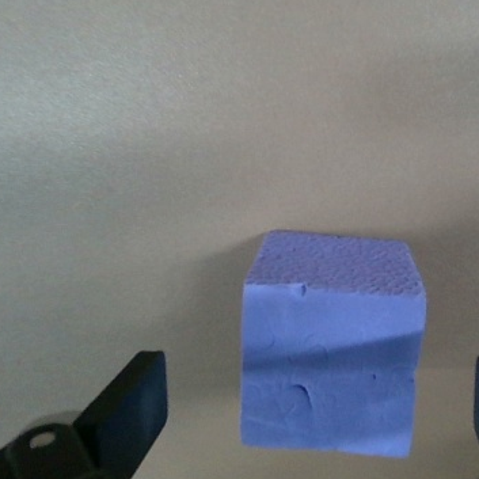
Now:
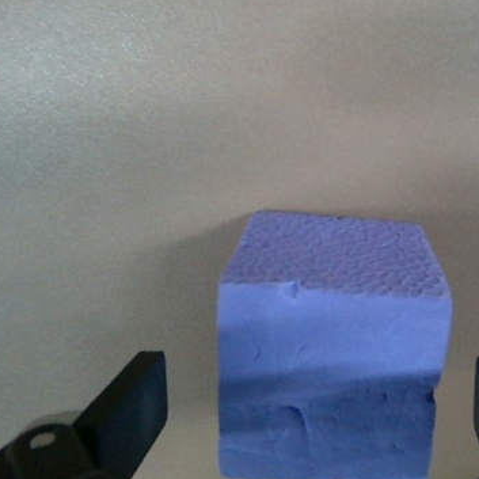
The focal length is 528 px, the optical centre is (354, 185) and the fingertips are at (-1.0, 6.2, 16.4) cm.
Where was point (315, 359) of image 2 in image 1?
[318, 345]
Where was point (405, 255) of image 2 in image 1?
[391, 265]
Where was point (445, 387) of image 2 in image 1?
[422, 368]
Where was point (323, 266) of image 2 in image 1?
[325, 273]
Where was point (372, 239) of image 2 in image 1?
[365, 253]
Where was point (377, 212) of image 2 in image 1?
[371, 232]
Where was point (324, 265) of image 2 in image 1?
[326, 272]
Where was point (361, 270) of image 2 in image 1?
[355, 276]
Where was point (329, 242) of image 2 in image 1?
[330, 255]
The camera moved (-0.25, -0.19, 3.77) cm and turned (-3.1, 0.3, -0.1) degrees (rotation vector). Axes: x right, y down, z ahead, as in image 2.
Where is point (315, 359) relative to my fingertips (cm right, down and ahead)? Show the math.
Same point in image 1: (318, 345)
Lens distortion: small
Corrected for the turn = (318, 345) rotated by (3.1, -0.3, 0.1) degrees = (316, 314)
Shift in y = 314 - 359 = -45 px
Pixels from centre = 314 - 185 = 129 px
Depth = (focal length * move down - pixels from centre * move ahead) / shift = (528 * (-0.19) - 129 * 3.77) / (-45) = (-100.32 - 486.33) / (-45) = -586.65 / (-45) = 13.0 cm
Right of the camera = (x - centre x) * depth / focal length = (315 - 354) * 13.0 / 528 = -1.0 cm
Down from the camera = (y - centre y) * depth / focal length = (359 - 185) * 13.0 / 528 = 4.3 cm
From the fingertips = (right, down, depth) - fingertips = (-1.0, 4.3, 13.0) - (-1.0, 6.2, 16.4) = (0.0, -1.9, -3.4) cm
Would the fingertips close on that exact spot? no
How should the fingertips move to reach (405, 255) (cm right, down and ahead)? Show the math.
Same point in image 1: (391, 265)
Lens distortion: small
Corrected for the turn = (391, 265) rotated by (3.1, -0.3, 0.1) degrees = (388, 236)
Shift in y = 236 - 255 = -19 px
Pixels from centre = 236 - 185 = 51 px
Depth = (focal length * move down - pixels from centre * move ahead) / shift = (528 * (-0.19) - 51 * 3.77) / (-19) = (-100.32 - 192.27) / (-19) = -292.59 / (-19) = 15.4 cm
Right of the camera = (x - centre x) * depth / focal length = (405 - 354) * 15.4 / 528 = 1.5 cm
Down from the camera = (y - centre y) * depth / focal length = (255 - 185) * 15.4 / 528 = 2.0 cm
From the fingertips = (right, down, depth) - fingertips = (1.5, 2.0, 15.4) - (-1.0, 6.2, 16.4) = (2.5, -4.2, -1.0) cm
Would the fingertips close on that exact spot? no
